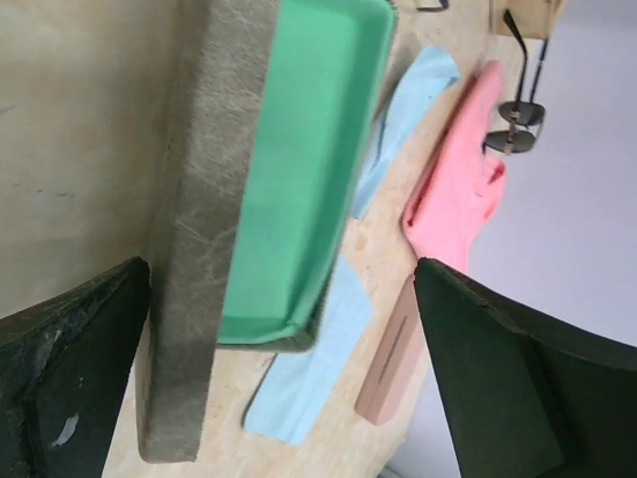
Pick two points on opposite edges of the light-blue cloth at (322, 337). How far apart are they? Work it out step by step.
Real size ≈ 13.7 cm
Opposite edges: (269, 436), (356, 275)
Apparent size = sqrt((356 - 269)^2 + (436 - 275)^2) = 183 px
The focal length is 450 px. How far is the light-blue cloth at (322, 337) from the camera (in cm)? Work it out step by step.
Distance from the camera = focal length * real size / apparent size = 450 * 13.7 / 183 = 33.7 cm
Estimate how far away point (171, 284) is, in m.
0.12
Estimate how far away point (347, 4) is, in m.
0.17
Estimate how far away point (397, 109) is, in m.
0.31
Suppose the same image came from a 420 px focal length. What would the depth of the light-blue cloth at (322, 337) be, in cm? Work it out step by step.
Distance from the camera = focal length * real size / apparent size = 420 * 13.7 / 183 = 31.4 cm
